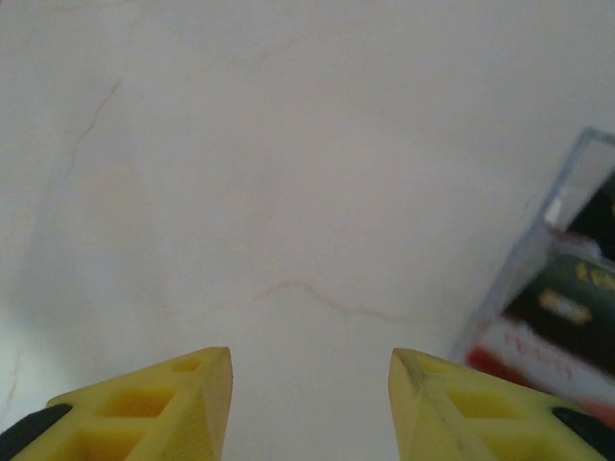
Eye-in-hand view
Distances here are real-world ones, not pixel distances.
<question>Length of the straight line joining point (565,57) and point (218,338)?</question>
<answer>~9.1 in</answer>
<question>Which is the far one, point (110,405) or point (342,307)?</question>
<answer>Point (342,307)</answer>
<question>Let me know the depth of point (565,57).</question>
<answer>~6.4 in</answer>
<question>What distance separates point (498,147) from the camera?</question>
<answer>~6.8 in</answer>
<question>Can you tell how far point (258,203) is from the camera?</question>
<answer>~9.0 in</answer>
<question>Quick one: depth of point (83,399)?</question>
<answer>~2.6 in</answer>
<question>I need to know: is point (218,338) over 6 in from the camera? Reply YES or NO.</question>
<answer>YES</answer>
